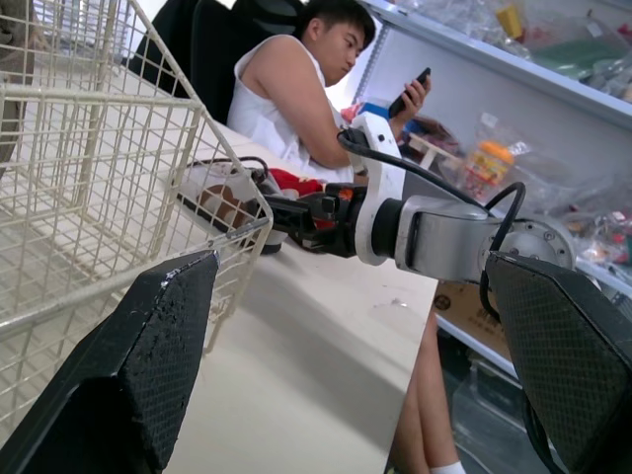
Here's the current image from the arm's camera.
The point at 399,219 or the point at 506,44: which one is nearer the camera? Answer in JSON.
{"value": "point at 399,219"}
How long would a straight line from the point at 367,207 to the point at 401,319 be? Report lengths in mm. Answer in JSON.
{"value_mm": 163}
Of the two, the point at 603,444 and the point at 279,60, which one is farther back? Answer in JSON.
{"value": "point at 279,60"}
Need depth of the point at 367,207 from the camera. Report lengths in mm. Answer in JSON.
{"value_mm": 309}
Does the point at 259,109 lie farther from the camera than the point at 401,319? Answer in JSON.
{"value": true}
